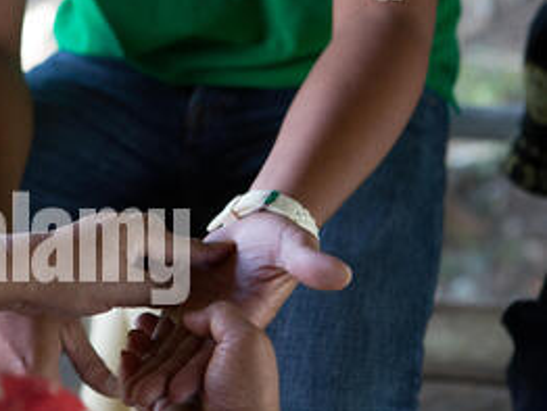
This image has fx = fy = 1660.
What's the z-distance of the wristwatch from the camera? No need to be exact. Don't use digits. one thousand seventy-three millimetres
